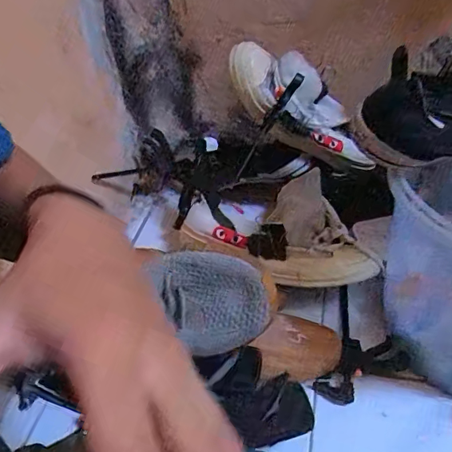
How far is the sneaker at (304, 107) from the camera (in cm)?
63.1
